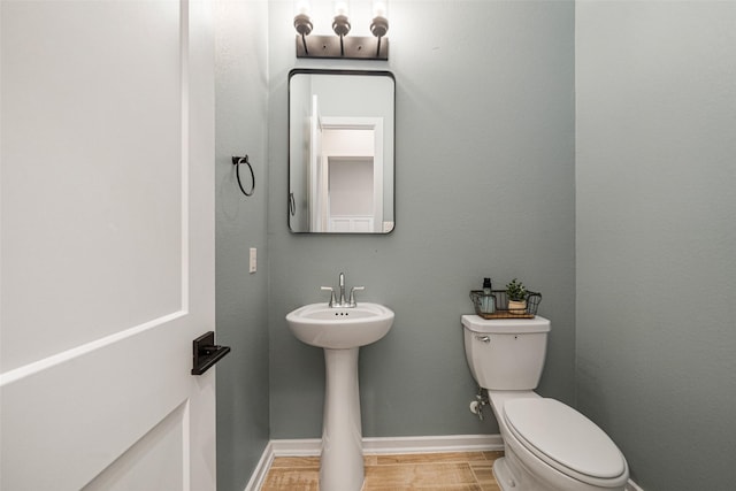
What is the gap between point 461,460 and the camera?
1.54 meters

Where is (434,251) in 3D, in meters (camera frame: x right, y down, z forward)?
(0.36, 0.03, 1.63)

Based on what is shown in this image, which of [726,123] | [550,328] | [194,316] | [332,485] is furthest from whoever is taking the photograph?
[550,328]

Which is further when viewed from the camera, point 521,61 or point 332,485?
point 521,61

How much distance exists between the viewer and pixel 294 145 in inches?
63.2

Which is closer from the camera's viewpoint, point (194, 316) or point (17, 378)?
point (17, 378)

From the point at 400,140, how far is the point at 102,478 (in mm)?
1600

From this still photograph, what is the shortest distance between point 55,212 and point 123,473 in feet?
1.21

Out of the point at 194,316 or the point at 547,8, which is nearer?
the point at 194,316

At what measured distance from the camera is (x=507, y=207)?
165 centimetres

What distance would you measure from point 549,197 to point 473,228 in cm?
46

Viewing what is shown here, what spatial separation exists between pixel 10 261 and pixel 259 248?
3.82 feet

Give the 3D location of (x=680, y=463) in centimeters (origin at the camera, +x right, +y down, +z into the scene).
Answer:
(114, 80, 110)

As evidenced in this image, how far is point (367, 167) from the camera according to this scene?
1.61 meters

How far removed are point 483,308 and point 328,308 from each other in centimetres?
79

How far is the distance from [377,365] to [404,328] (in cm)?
24

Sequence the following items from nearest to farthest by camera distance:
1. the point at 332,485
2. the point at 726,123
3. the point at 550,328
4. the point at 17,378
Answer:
the point at 17,378 < the point at 726,123 < the point at 332,485 < the point at 550,328

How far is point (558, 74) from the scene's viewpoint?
5.47 feet

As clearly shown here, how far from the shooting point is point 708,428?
1.02 meters

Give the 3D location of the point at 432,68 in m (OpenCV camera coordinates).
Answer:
(0.35, -0.95, 1.62)

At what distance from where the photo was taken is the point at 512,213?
165cm

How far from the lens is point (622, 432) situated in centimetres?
133

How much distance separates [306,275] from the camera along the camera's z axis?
160 cm
